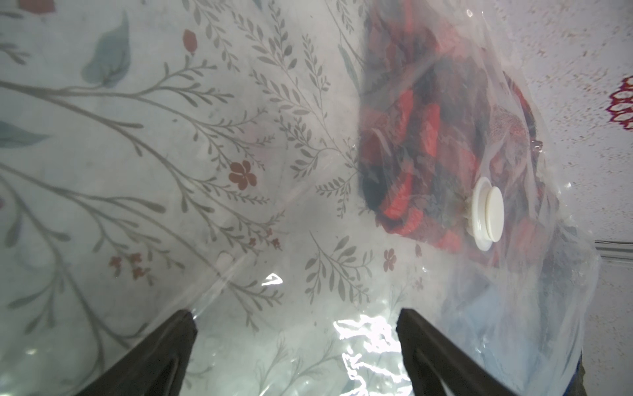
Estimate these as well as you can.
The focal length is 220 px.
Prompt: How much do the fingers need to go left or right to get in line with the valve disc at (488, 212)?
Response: 5.4 inches to the right

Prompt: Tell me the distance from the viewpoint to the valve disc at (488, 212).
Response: 6.3 inches

